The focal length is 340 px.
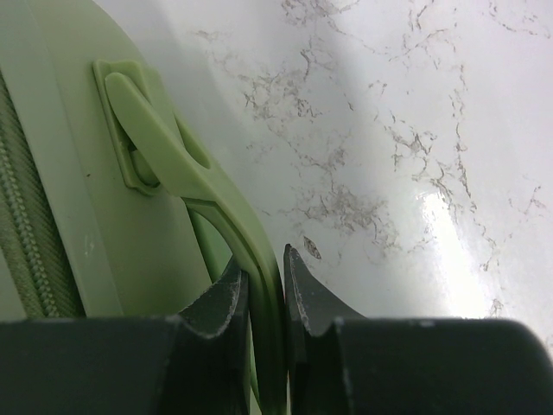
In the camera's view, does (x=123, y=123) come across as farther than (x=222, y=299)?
Yes

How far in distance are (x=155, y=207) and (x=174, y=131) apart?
0.03 meters

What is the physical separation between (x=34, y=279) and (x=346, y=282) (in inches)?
5.43

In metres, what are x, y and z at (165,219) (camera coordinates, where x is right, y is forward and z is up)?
(-0.043, 0.133, -0.004)

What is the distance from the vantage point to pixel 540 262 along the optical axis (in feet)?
0.49

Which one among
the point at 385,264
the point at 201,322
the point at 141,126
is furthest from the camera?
the point at 385,264

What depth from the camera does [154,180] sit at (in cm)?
11.9

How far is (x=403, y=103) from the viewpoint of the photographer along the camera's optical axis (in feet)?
0.51

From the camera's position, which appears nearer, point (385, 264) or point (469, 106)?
point (469, 106)

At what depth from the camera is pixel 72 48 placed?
0.10 meters

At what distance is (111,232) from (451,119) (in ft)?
0.48

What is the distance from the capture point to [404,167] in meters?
0.16

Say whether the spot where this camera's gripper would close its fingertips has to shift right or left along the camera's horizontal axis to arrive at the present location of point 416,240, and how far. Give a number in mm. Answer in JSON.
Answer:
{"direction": "right", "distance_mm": 71}

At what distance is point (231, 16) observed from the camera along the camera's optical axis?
6.90 inches

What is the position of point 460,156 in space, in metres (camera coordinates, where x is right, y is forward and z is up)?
(0.084, 0.152, 0.024)

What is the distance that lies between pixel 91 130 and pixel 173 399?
92 millimetres

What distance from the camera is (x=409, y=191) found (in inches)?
6.36

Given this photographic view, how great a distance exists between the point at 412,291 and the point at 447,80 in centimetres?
10.1

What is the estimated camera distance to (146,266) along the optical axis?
115 mm

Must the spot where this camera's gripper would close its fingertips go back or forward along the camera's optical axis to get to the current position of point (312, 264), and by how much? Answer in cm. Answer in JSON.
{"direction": "forward", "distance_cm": 3.4}

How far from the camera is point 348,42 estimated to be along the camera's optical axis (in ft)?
0.52

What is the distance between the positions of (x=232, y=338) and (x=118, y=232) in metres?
0.06

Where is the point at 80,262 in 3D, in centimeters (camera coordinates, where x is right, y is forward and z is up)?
(-5.2, 9.0, -1.5)

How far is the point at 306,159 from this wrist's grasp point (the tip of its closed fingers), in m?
0.06

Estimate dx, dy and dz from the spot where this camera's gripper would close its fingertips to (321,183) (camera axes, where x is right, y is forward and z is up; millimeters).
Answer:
(26, 26, 33)

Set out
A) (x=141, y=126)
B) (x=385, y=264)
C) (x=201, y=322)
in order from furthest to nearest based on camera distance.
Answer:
(x=385, y=264) > (x=141, y=126) > (x=201, y=322)

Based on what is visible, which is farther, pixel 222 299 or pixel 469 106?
pixel 469 106
